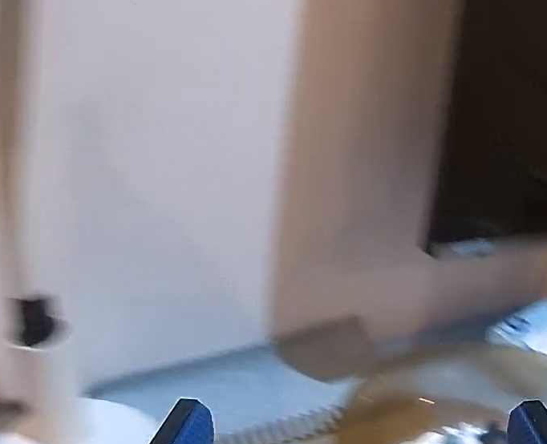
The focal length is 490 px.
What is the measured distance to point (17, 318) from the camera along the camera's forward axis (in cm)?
30.4

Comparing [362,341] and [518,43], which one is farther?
[362,341]

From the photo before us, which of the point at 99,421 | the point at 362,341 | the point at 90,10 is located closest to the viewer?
the point at 90,10

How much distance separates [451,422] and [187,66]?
0.368 metres

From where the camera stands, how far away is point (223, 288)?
0.440 metres

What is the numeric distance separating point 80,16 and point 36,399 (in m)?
0.276

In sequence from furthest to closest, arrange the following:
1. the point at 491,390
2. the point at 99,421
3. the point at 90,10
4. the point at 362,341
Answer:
the point at 362,341 > the point at 491,390 > the point at 99,421 > the point at 90,10

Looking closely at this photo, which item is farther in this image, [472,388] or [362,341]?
[362,341]

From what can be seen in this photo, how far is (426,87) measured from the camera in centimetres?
44.1

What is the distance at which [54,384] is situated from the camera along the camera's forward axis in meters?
0.319

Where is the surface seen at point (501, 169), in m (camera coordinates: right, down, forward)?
(0.187, -0.047, 0.377)

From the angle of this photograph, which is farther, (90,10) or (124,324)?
(124,324)

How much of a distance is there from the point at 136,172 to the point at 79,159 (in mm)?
48

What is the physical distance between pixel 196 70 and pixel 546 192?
1.064ft

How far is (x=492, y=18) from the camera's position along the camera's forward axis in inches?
12.85

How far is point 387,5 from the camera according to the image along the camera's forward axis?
397 millimetres

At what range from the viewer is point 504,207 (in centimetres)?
39.1

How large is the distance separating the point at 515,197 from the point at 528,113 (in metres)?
0.076

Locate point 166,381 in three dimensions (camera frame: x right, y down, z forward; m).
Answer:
(-0.104, 0.146, 0.437)

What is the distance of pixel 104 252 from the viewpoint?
387 mm

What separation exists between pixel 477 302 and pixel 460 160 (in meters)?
0.294

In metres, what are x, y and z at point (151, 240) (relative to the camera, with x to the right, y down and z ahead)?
(-0.101, 0.013, 0.399)

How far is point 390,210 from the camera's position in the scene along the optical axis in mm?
478
